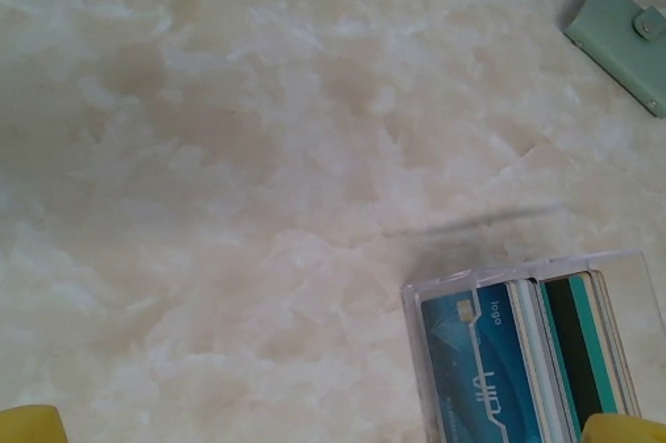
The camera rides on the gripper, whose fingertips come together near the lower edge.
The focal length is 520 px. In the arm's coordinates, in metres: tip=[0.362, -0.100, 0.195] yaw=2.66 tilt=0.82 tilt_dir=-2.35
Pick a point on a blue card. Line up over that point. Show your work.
Blue card: at (479, 375)
Spot straight below the gripper: (212, 423)
Gap right in the picture: about 0.129 m
Gap up in the picture: about 0.026 m
Picture right, in the arm's axes = (cos(yaw), sin(yaw)) = (cos(2.66), sin(2.66)) = (-0.886, 0.463)
Picture up, in the arm's axes = (-sin(yaw), cos(yaw)) = (-0.463, -0.886)
Move = gap right * picture right + gap up * picture up = 0.129 * (-0.886, 0.463) + 0.026 * (-0.463, -0.886) = (-0.126, 0.037) m
Target = tip + move = (0.362, -0.100) + (-0.126, 0.037) = (0.236, -0.063) m
Length of the move = sqrt((-0.126)^2 + 0.037^2) = 0.131 m
Lined up already (within 0.02 m)? 0.131 >= 0.02, so no
